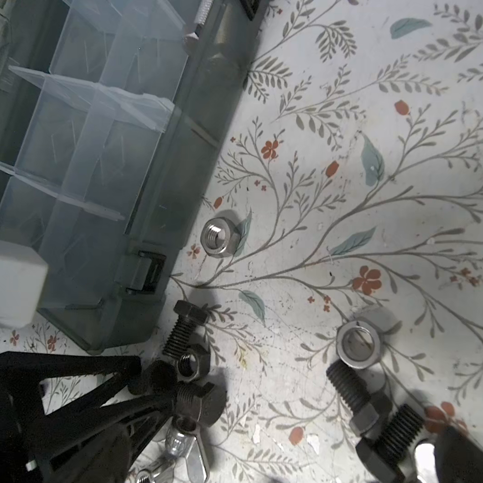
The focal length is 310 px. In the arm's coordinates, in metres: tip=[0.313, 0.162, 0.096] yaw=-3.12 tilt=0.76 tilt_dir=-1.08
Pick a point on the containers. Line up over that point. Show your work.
Containers: pixel (87, 156)
Spot straight below the gripper: (335, 394)
Gap right in the image ~ -0.153 m
Gap up in the image ~ 0.141 m
Image right, in the arm's axes = (cos(yaw), sin(yaw)) = (cos(-3.12), sin(-3.12)) = (-1.000, -0.022)
Image up, in the arm's axes = (-sin(yaw), cos(yaw)) = (0.022, -1.000)
Move = gap right * image right + gap up * image up = -0.153 * (-1.000, -0.022) + 0.141 * (0.022, -1.000) = (0.156, -0.138) m
Target = tip + move = (0.313, 0.162) + (0.156, -0.138) = (0.469, 0.024) m
Distance to move = sqrt(0.156**2 + (-0.138)**2) = 0.208 m
Lined up before moving (within 0.02 m)? 0.208 >= 0.02, so no
